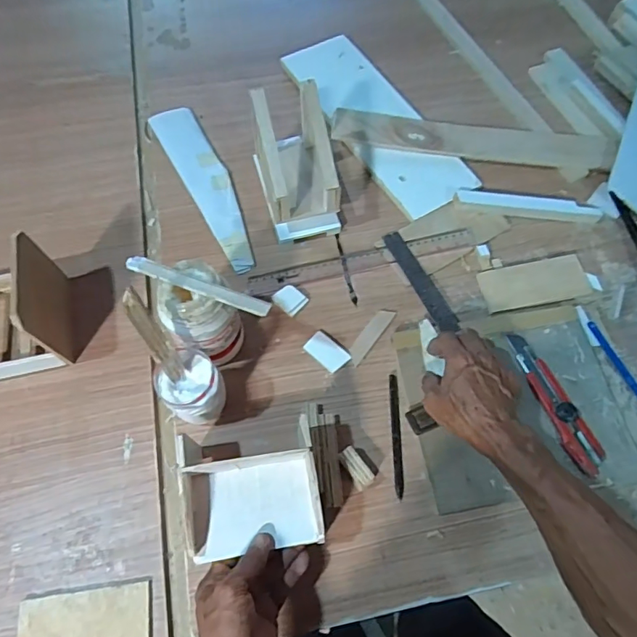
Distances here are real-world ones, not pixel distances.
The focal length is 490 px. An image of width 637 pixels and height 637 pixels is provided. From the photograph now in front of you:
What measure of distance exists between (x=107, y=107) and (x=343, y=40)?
1.292ft

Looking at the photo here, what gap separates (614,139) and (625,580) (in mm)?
606

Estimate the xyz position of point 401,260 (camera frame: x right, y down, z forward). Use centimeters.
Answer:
(10.8, -7.6, 64.4)

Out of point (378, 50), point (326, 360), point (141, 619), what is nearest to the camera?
point (141, 619)

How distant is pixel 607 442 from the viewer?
549 millimetres

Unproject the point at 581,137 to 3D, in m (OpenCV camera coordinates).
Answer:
(0.390, -0.269, 0.734)

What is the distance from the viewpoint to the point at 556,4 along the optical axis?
2.855 feet

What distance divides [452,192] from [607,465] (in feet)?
1.275

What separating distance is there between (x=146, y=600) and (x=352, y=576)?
0.675ft

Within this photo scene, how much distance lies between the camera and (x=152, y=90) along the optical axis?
0.781 metres

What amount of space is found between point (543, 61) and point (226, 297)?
2.258 feet

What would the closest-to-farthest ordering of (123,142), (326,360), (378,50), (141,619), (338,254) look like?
1. (141,619)
2. (326,360)
3. (338,254)
4. (123,142)
5. (378,50)

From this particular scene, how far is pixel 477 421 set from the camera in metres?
0.452

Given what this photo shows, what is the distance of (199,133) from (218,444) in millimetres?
461

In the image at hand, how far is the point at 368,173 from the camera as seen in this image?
2.345 ft

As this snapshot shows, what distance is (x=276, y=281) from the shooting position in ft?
2.099

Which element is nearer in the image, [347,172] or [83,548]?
[83,548]

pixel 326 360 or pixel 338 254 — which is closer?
pixel 326 360

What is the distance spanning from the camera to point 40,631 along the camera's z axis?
0.473 meters

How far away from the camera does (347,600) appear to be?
0.495 meters

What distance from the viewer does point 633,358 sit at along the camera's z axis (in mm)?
605

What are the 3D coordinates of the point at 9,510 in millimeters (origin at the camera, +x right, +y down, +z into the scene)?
(-327, 203, 523)
